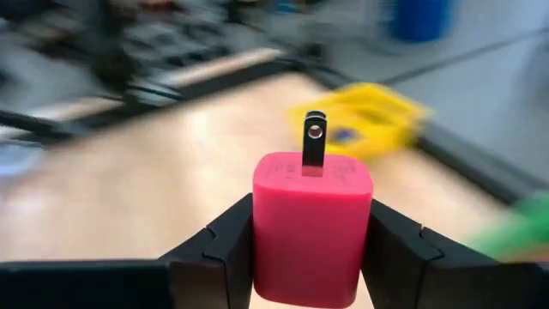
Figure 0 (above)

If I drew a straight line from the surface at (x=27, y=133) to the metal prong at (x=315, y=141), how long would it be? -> Approx. 0.617 meters.
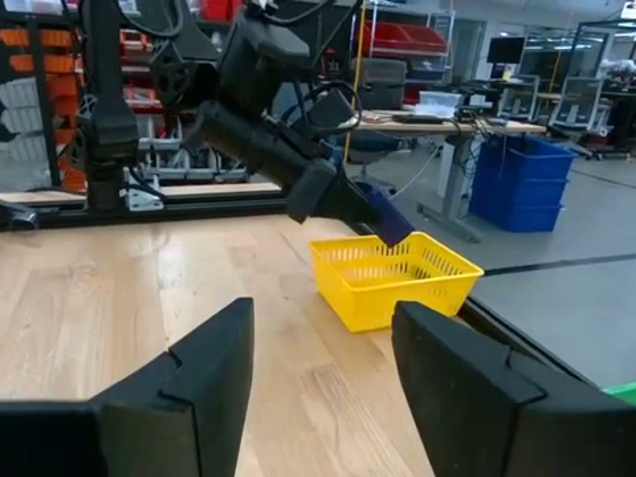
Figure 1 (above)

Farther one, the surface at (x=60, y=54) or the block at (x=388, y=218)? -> The surface at (x=60, y=54).
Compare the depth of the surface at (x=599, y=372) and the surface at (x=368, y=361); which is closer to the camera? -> The surface at (x=368, y=361).
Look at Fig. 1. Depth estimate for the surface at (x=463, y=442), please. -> Approx. 0.074 meters.
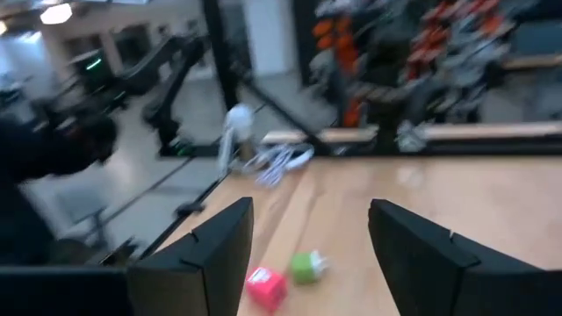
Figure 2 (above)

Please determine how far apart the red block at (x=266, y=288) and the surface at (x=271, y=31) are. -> Approx. 4.793 meters.
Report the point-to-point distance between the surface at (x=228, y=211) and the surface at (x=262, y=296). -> Approx. 0.273 meters.
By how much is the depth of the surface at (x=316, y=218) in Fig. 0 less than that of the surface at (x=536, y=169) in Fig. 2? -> 0.419 meters.
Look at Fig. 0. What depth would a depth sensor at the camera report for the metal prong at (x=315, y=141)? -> Approx. 0.081 meters.
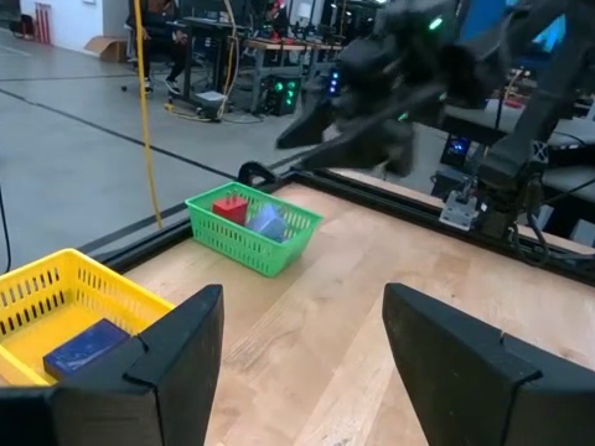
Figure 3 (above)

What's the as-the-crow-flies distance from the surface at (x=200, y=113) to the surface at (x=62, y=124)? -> Approx. 1.492 meters.
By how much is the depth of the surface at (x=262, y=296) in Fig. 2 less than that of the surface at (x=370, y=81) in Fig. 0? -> 1.985 meters.
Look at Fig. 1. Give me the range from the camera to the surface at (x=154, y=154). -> Approx. 2.143 meters.
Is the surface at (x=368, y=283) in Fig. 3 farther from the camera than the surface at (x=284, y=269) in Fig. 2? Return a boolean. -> True
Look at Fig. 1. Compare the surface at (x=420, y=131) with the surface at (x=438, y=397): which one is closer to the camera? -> The surface at (x=438, y=397).
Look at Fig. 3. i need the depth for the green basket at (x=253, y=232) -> Approx. 0.476 meters.
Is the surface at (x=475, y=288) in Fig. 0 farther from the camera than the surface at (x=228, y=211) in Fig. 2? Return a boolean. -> False
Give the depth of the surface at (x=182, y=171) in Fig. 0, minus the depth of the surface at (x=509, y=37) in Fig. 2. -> -1.313 meters.
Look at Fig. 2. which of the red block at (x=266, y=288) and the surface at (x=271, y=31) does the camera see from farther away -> The surface at (x=271, y=31).
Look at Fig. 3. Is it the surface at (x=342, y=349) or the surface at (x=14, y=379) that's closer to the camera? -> The surface at (x=14, y=379).
